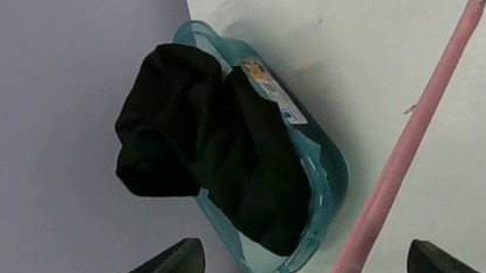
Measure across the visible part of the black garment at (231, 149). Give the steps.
Real size ≈ 24.4 cm
Opposite edges: (124, 103), (307, 181)
Size in the image = √((307 − 124)² + (181 − 103)²) = 199 px
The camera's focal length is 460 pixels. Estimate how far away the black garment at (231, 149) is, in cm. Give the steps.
Depth = focal length × real size ÷ size in the image = 460 × 24.4 ÷ 199 = 56.4 cm
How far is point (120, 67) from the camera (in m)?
0.74
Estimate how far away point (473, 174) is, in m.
0.47
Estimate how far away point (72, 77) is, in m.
0.69
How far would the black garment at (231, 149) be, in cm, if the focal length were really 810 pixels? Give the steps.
Depth = focal length × real size ÷ size in the image = 810 × 24.4 ÷ 199 = 99.3 cm
